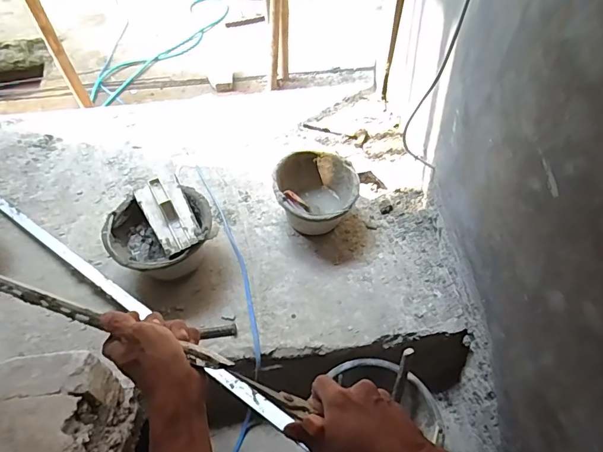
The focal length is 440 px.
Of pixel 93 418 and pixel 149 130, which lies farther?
pixel 149 130

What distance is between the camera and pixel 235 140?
5.076 ft

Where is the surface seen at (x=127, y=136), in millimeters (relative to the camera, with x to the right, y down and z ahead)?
(-606, -313, 1547)

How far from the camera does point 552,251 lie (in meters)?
0.730

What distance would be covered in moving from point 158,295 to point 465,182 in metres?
0.807

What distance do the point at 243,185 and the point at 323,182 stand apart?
0.843 ft

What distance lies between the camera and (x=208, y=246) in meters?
1.260

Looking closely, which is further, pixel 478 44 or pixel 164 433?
pixel 478 44

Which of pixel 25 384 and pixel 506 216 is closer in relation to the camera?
pixel 25 384

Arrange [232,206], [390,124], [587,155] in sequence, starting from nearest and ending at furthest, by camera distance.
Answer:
[587,155]
[232,206]
[390,124]

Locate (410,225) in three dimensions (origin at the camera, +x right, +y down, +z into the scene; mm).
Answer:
(317, -1, 1295)

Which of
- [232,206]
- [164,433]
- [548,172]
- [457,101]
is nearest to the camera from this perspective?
[164,433]

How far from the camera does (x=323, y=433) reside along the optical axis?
1.239 feet

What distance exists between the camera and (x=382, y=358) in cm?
107.6

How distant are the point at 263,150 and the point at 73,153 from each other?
0.635 metres

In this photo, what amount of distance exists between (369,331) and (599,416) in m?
0.517

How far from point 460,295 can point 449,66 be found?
0.566m

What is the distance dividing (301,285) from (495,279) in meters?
0.482

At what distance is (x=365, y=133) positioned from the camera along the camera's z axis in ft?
5.003

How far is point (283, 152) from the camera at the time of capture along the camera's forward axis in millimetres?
1497

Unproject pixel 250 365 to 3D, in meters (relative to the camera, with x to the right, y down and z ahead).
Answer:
(-0.125, 0.339, 1.078)

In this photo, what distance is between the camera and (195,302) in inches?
45.34

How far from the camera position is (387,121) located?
1.547 metres
